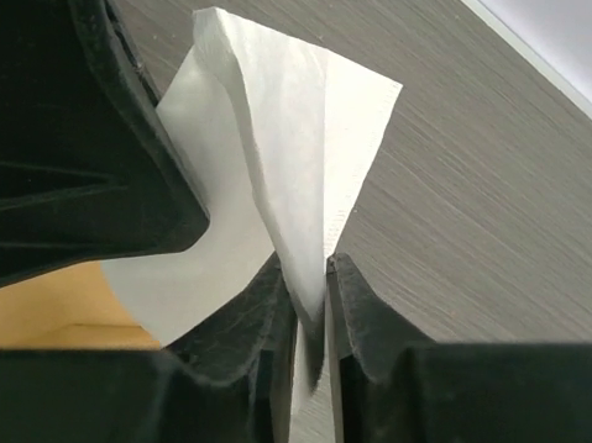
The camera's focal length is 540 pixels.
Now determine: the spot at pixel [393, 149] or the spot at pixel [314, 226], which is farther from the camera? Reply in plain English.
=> The spot at pixel [393, 149] is more distant.
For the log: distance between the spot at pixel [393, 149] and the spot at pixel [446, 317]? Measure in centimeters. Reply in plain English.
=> About 17 centimeters apart.
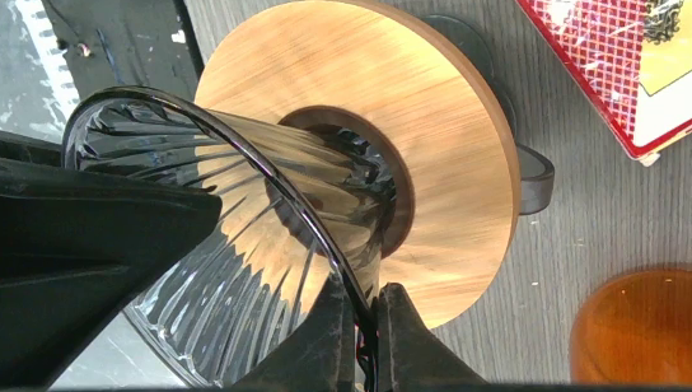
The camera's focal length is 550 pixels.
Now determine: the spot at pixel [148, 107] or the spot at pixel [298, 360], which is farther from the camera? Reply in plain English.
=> The spot at pixel [148, 107] is more distant.
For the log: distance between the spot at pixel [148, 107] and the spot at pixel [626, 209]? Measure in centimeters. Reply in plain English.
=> About 20 centimeters apart.
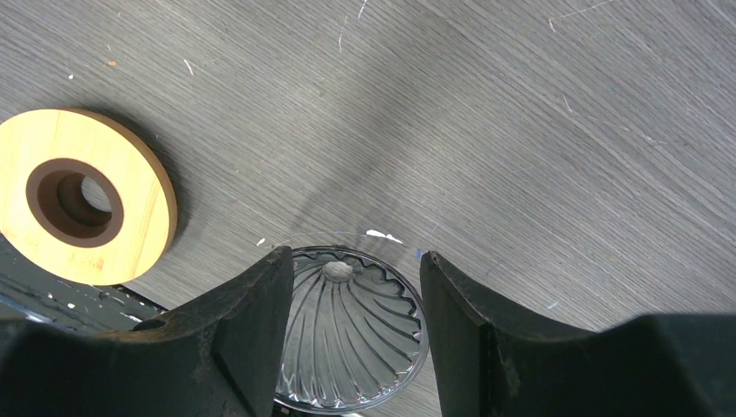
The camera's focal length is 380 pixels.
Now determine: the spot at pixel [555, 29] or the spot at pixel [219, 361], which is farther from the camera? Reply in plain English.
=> The spot at pixel [555, 29] is more distant.
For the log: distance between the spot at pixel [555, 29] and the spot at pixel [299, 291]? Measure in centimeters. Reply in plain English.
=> About 24 centimeters apart.
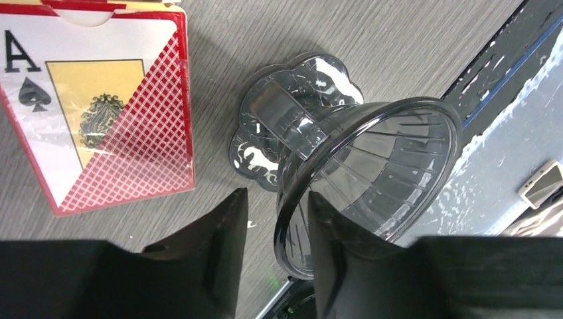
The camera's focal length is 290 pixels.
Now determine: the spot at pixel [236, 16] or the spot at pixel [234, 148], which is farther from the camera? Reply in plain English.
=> The spot at pixel [234, 148] is more distant.
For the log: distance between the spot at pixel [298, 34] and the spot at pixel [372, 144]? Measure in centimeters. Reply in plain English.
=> About 7 centimeters apart.
